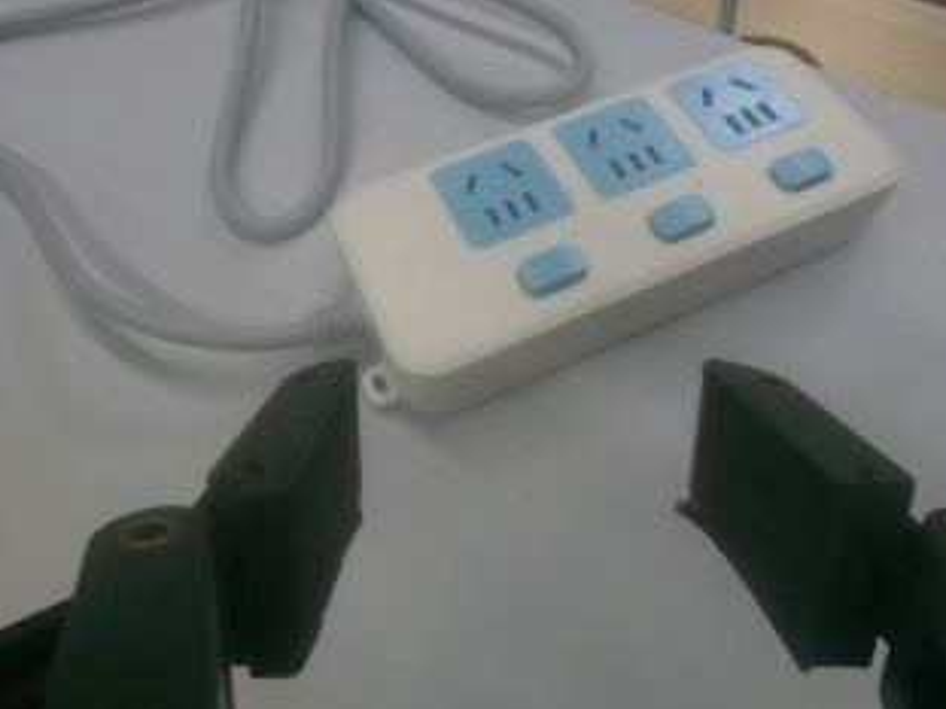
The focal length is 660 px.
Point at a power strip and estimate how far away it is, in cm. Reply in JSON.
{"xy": [619, 226], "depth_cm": 19.0}
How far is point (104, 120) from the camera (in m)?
0.266
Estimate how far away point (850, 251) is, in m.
0.218
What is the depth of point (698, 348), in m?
0.204
